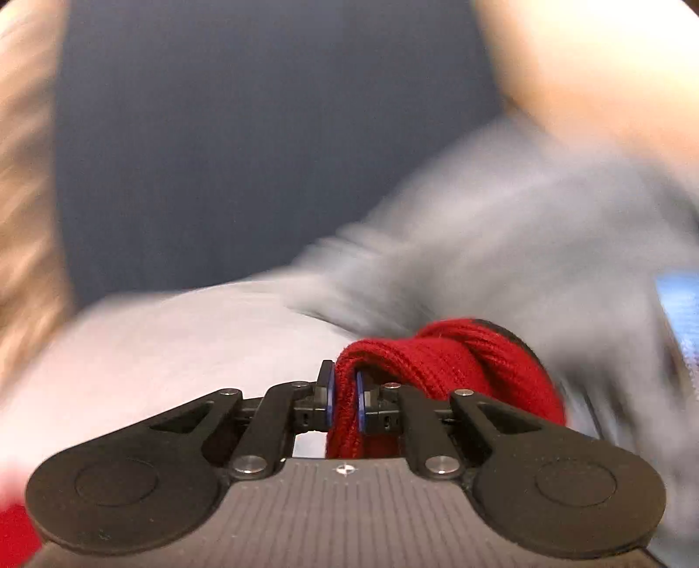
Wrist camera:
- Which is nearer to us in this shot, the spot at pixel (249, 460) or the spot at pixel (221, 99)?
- The spot at pixel (249, 460)
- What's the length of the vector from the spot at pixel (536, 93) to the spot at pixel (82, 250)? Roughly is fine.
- 1889 millimeters
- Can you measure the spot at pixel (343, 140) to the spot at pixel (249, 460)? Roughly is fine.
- 1101 millimeters
